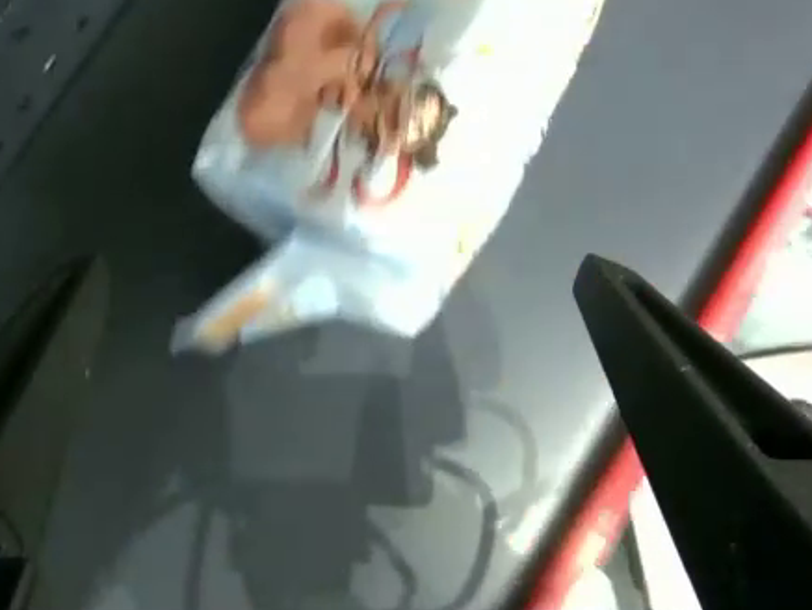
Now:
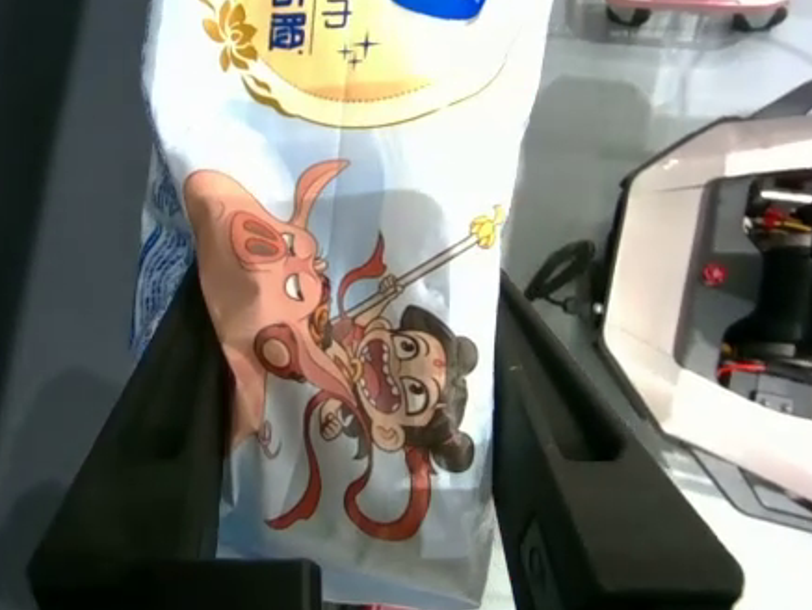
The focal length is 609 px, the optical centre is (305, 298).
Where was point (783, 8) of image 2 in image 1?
out of view
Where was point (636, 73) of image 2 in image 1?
hidden
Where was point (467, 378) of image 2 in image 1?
moved
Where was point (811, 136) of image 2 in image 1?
out of view
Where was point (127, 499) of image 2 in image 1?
on the gripper
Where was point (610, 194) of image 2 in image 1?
hidden
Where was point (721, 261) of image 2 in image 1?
hidden
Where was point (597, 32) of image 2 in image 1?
hidden
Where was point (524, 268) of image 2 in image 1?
hidden
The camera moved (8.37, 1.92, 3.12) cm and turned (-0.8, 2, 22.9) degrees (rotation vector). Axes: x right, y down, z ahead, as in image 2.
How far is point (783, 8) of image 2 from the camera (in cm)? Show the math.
Match in image 1: out of view, so can't triangulate
Depth by eye ≈ 92.6 cm
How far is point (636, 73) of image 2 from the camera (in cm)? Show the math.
Match in image 1: hidden, so can't triangulate
Depth by eye ≈ 98.8 cm
